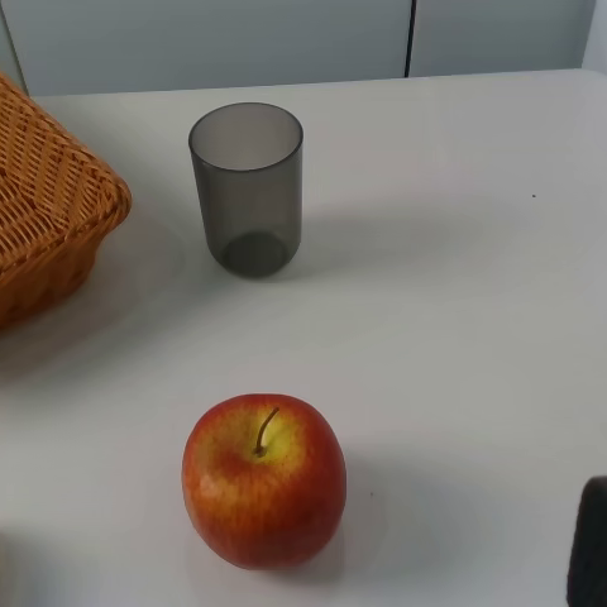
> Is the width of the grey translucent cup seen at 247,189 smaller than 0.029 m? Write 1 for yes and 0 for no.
0
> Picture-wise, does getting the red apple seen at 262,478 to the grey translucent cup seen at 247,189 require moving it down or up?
up
